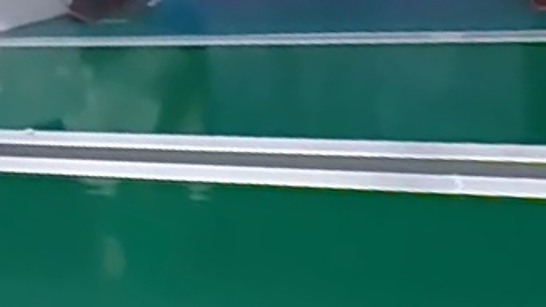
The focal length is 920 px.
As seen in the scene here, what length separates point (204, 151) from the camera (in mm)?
1042

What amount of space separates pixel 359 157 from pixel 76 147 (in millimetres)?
331

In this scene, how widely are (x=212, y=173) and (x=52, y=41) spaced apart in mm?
769

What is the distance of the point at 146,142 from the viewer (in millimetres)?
1049

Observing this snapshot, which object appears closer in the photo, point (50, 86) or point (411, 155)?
point (411, 155)

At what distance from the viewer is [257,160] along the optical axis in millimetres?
1025

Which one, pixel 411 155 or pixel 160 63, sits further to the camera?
pixel 160 63

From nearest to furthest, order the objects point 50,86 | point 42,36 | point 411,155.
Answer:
point 411,155, point 42,36, point 50,86

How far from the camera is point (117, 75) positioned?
194.9 cm

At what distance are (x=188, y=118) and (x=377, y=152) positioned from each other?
1.074 metres

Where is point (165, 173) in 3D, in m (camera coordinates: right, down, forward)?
(-0.122, 0.023, 1.033)

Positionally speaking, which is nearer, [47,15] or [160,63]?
[47,15]

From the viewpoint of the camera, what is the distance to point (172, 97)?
6.606 feet

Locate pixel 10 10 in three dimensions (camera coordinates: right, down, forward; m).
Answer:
(-0.492, -0.269, 1.677)

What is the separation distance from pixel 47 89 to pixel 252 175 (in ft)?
3.188

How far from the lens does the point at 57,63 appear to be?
1.870 metres

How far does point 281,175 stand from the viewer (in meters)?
1.017

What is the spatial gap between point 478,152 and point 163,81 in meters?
1.091

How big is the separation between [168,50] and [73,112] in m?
0.245

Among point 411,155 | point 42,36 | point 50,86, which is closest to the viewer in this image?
point 411,155

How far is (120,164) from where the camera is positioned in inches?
41.19

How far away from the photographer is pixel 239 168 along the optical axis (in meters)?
1.033

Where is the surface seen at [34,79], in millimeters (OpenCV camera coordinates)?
(-493, -152, 1856)
